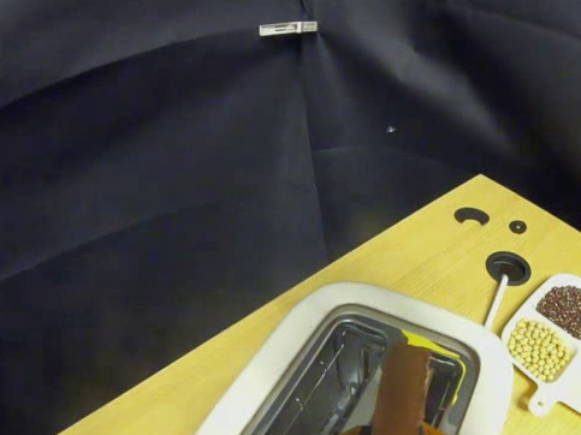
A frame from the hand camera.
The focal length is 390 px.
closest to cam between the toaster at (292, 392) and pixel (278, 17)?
The toaster at (292, 392).
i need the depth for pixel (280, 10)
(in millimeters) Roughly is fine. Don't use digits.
Six hundred six millimetres.
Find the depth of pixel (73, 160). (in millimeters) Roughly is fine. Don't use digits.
Five hundred fifty-three millimetres.
